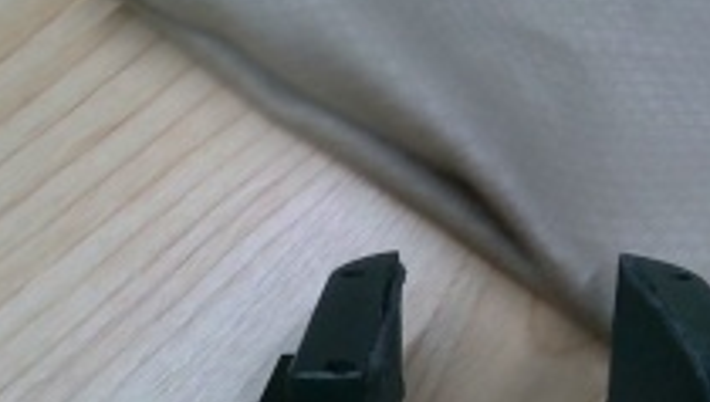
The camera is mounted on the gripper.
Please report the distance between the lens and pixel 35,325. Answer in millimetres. around 120 millimetres
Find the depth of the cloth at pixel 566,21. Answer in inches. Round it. around 5 inches
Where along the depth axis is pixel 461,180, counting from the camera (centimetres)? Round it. around 12 centimetres
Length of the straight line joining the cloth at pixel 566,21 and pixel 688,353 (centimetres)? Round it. around 9 centimetres
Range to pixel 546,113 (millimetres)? around 130 millimetres
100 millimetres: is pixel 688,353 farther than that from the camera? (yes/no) no
